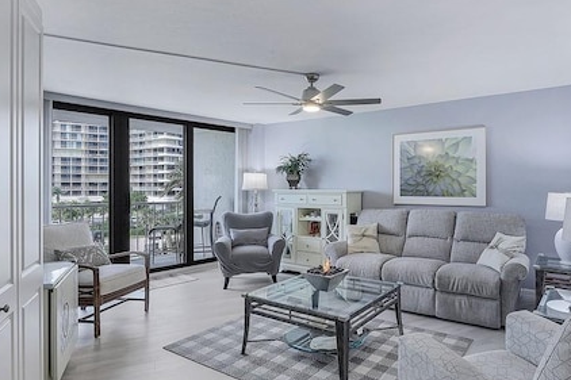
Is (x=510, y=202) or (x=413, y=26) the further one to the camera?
(x=510, y=202)

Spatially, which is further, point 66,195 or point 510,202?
point 66,195

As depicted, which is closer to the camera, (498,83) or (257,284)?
(498,83)

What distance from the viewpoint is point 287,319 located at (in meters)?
2.80

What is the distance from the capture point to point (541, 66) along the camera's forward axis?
3109mm

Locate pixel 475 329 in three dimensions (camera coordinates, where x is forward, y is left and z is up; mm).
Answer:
(3266, -1723, -1263)

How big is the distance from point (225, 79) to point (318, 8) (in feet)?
5.92

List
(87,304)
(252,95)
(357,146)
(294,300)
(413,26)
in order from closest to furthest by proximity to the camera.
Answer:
(413,26) < (294,300) < (87,304) < (252,95) < (357,146)

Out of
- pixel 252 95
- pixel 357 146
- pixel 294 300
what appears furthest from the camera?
pixel 357 146

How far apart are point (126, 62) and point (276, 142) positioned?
3220mm

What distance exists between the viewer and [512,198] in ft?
13.1

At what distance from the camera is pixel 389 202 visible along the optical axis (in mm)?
5107

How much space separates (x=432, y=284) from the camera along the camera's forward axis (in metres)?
3.58

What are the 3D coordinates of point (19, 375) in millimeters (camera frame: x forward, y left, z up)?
(1833, 1115, -794)

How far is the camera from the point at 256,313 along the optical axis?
2.92 metres

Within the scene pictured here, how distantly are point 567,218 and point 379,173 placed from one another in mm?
3218

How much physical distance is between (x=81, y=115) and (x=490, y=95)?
191 inches

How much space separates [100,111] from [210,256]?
2615 mm

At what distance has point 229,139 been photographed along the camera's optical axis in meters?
6.63

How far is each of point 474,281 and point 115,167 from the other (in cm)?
445

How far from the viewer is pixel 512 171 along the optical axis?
399 cm

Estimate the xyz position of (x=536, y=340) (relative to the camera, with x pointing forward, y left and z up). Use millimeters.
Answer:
(1642, -1171, -703)

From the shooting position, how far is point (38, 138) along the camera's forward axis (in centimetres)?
217
